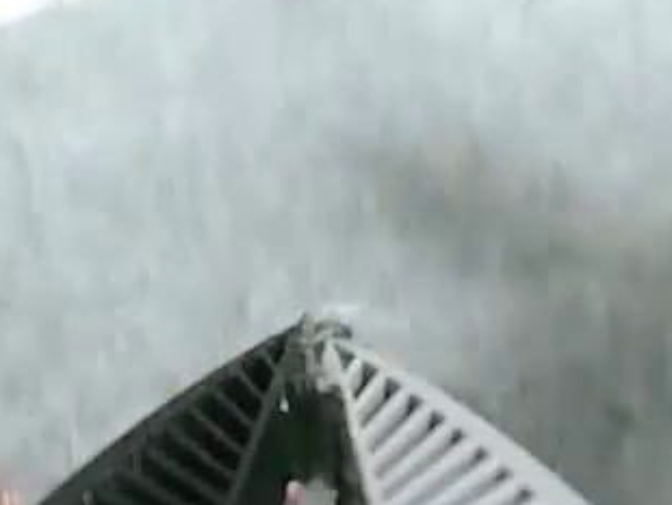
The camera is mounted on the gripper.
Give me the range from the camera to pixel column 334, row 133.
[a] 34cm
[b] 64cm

[a] 34cm

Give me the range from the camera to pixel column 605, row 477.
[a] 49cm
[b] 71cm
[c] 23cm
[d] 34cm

[c] 23cm

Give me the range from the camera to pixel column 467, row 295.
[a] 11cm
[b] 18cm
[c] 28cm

[c] 28cm

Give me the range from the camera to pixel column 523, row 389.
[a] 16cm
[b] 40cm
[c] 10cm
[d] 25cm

[d] 25cm

